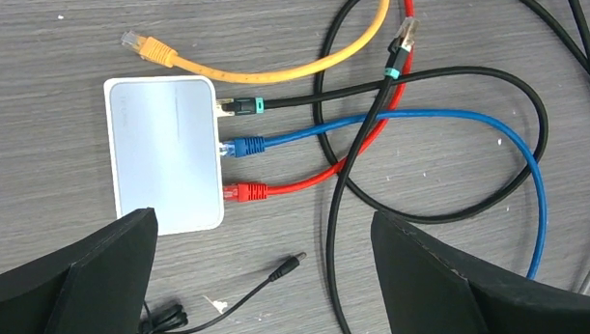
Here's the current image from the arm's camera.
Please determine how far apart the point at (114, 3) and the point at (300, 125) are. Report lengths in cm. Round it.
That's roughly 15 centimetres.

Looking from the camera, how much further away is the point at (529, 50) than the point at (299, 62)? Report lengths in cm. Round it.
Something like 7 centimetres.

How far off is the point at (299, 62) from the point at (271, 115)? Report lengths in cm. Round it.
Just about 5 centimetres.

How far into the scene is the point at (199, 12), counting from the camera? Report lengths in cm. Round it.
Maybe 29 centimetres.

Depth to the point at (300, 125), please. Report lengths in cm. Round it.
About 32 centimetres.

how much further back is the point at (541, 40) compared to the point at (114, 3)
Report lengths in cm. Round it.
11 centimetres behind.

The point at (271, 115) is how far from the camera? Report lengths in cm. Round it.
That's 31 centimetres.

